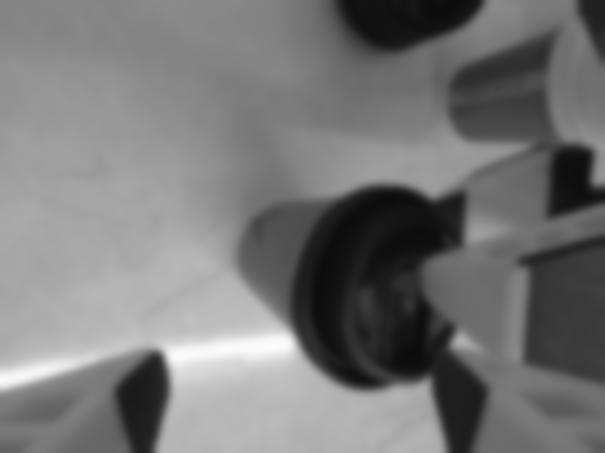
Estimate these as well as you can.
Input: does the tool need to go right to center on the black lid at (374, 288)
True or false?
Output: True
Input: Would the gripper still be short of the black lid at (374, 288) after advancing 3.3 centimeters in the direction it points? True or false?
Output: True
